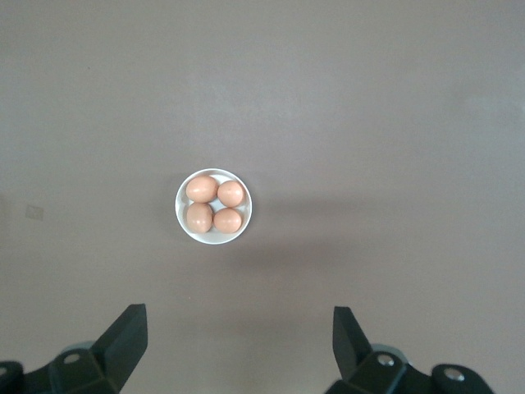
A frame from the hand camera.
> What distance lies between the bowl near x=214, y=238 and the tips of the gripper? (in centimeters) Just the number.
34.9
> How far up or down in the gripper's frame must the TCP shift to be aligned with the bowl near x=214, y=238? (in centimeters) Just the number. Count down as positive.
4.4
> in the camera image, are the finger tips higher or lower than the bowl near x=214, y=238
lower
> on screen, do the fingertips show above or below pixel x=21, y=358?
above
